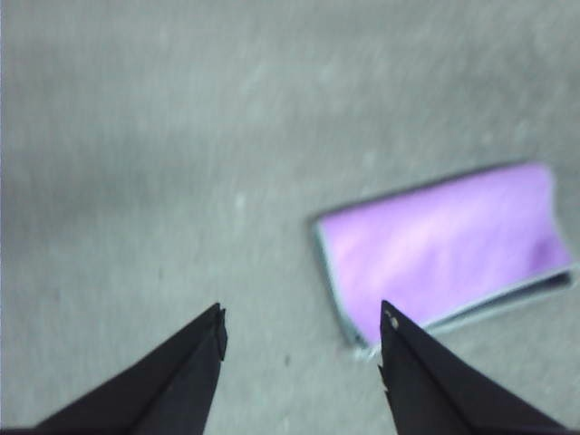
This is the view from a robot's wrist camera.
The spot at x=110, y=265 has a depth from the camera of 322 millimetres.
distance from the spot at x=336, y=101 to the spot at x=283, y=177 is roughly 90 millimetres
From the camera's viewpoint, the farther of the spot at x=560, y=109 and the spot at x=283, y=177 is the spot at x=560, y=109.
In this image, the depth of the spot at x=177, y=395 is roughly 85 millimetres.
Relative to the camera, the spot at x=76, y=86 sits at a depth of 335 millimetres.
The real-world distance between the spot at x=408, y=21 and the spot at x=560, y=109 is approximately 192 millimetres.
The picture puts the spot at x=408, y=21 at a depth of 416 millimetres.
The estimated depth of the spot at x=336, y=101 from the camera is 385 millimetres.
